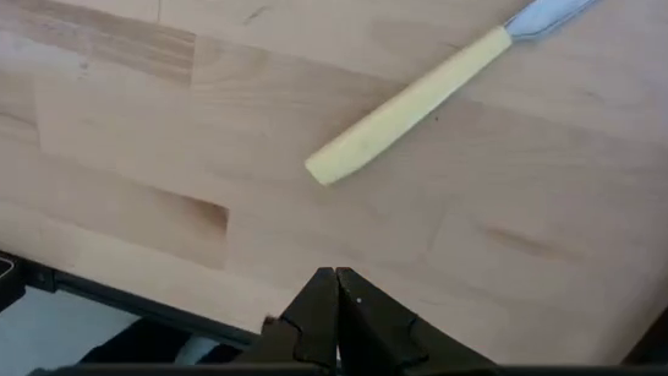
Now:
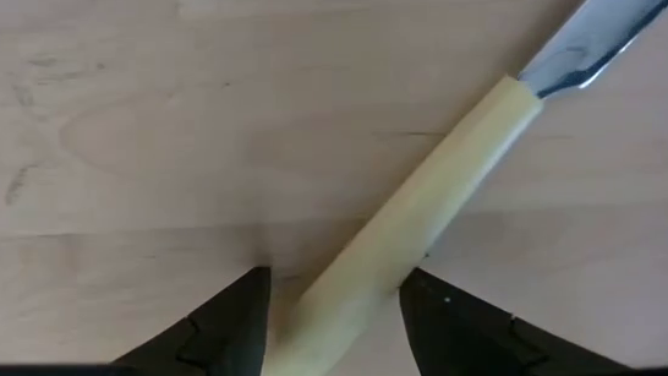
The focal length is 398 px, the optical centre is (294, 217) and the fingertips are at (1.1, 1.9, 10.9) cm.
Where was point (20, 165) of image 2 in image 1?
[261, 5]
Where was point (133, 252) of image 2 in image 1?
[290, 70]
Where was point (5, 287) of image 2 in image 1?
[218, 71]
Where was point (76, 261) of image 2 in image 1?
[261, 67]
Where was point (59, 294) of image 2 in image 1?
[242, 84]
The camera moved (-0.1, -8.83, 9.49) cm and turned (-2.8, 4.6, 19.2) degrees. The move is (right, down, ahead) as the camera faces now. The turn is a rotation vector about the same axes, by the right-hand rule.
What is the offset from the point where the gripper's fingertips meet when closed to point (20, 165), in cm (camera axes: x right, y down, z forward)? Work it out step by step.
Match in image 1: (261, 5)
Lens distortion: small
With the camera's turn undone = (261, 5) rotated by (2.8, -4.6, -19.2) degrees = (153, 5)
Shift in y = 5 - 165 = -160 px
Pixels from centre = 5 - 217 = -212 px
Depth = (focal length * move down - pixels from centre * move ahead) / shift = (398 * (-8.83) - (-212) * 9.49) / (-160) = (-3514.34 - (-2011.88)) / (-160) = -1502.46 / (-160) = 9.4 cm
Right of the camera = (x - centre x) * depth / focal length = (20 - 294) * 9.4 / 398 = -6.5 cm
Down from the camera = (y - centre y) * depth / focal length = (165 - 217) * 9.4 / 398 = -1.2 cm
Offset = (right, down, depth) - fingertips = (-6.5, -1.2, 9.4) - (1.1, 1.9, 10.9) = (-7.6, -3.1, -1.5) cm
Would closing now pinch that exact spot? no
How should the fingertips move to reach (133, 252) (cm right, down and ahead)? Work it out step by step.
Match in image 1: (290, 70)
Lens distortion: small
With the camera's turn undone = (290, 70) rotated by (2.8, -4.6, -19.2) degrees = (205, 62)
Shift in y = 62 - 252 = -190 px
Pixels from centre = 62 - 217 = -155 px
Depth = (focal length * move down - pixels from centre * move ahead) / shift = (398 * (-8.83) - (-155) * 9.49) / (-190) = (-3514.34 - (-1470.95)) / (-190) = -2043.39 / (-190) = 10.8 cm
Right of the camera = (x - centre x) * depth / focal length = (133 - 294) * 10.8 / 398 = -4.4 cm
Down from the camera = (y - centre y) * depth / focal length = (252 - 217) * 10.8 / 398 = 0.9 cm
Offset = (right, down, depth) - fingertips = (-4.4, 0.9, 10.8) - (1.1, 1.9, 10.9) = (-5.5, -1.0, -0.1) cm
Would closing now pinch that exact spot? no
